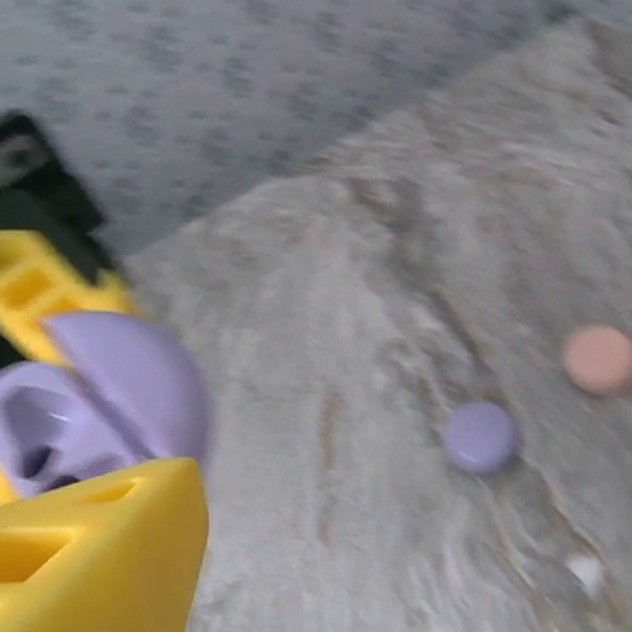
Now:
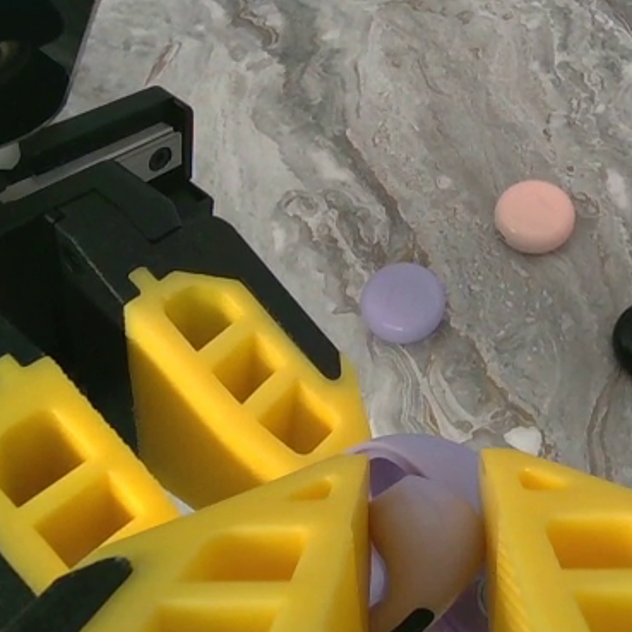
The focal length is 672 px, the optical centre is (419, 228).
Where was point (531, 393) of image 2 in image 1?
[595, 524]
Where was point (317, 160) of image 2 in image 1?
[415, 313]
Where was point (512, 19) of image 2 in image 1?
[588, 185]
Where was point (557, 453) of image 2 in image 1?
[616, 583]
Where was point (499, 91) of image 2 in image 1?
[574, 248]
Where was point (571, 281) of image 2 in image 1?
out of view
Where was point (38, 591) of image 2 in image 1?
moved
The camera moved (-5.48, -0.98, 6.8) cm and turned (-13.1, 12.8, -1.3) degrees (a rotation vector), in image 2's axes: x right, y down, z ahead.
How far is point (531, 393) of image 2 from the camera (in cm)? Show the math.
Match in image 1: (595, 524)
Lens distortion: small
With the camera's turn undone = (595, 524) rotated by (13.1, -12.8, 1.3) degrees = (430, 350)
Shift in x = 430 - 531 = -101 px
Pixels from centre = 430 - 419 = 11 px
Depth = (focal length * move right - pixels from centre * move ahead) / shift = (672 * (-5.48) - 11 * 6.8) / (-101) = (-3682.56 - 74.8) / (-101) = -3757.36 / (-101) = 37.2 cm
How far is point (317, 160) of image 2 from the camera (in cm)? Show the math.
Match in image 1: (415, 313)
Lens distortion: small
With the camera's turn undone = (415, 313) rotated by (13.1, -12.8, 1.3) degrees = (261, 156)
Shift in x = 261 - 317 = -56 px
Pixels from centre = 261 - 419 = -158 px
Depth = (focal length * move right - pixels from centre * move ahead) / shift = (672 * (-5.48) - (-158) * 6.8) / (-56) = (-3682.56 - (-1074.4)) / (-56) = -2608.16 / (-56) = 46.6 cm
